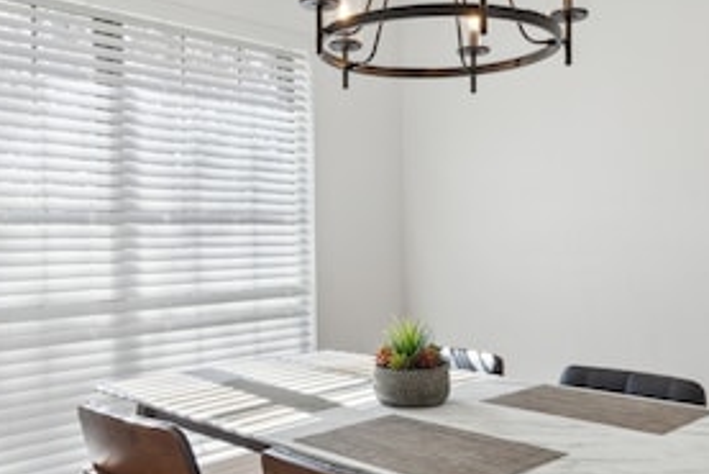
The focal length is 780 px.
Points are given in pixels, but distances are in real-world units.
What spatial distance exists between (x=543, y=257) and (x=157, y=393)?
1890 mm

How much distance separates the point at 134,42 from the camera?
2863 mm

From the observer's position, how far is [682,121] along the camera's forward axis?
298 cm

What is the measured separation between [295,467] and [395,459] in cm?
28

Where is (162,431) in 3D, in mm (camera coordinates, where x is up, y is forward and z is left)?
(-377, 1510, 374)

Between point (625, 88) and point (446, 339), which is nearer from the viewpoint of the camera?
point (625, 88)

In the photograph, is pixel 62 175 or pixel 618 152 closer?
pixel 62 175

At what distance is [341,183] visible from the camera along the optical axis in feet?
12.0

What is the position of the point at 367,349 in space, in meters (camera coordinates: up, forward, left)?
(-0.55, 3.80, -0.06)

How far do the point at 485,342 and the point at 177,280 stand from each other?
4.70ft

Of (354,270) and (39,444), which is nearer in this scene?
(39,444)

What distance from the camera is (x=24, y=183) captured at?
255cm

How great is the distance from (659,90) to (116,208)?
211cm

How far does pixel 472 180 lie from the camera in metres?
3.64

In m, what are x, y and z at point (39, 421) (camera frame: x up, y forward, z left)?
(-0.62, 2.62, 1.07)

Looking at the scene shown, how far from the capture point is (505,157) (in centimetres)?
350

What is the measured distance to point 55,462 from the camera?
266 centimetres

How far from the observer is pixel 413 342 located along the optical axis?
195 centimetres

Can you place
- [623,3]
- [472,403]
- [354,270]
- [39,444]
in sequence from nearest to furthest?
[472,403] → [39,444] → [623,3] → [354,270]

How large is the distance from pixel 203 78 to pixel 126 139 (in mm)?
447

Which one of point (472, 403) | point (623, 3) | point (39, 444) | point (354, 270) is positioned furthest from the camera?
point (354, 270)

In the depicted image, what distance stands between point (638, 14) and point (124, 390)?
237 centimetres

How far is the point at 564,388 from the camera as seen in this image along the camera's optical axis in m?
2.15
